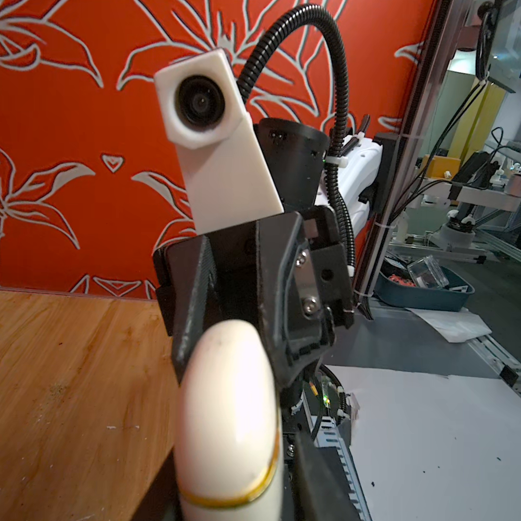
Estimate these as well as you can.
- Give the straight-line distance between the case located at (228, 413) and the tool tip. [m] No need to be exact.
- 0.03 m
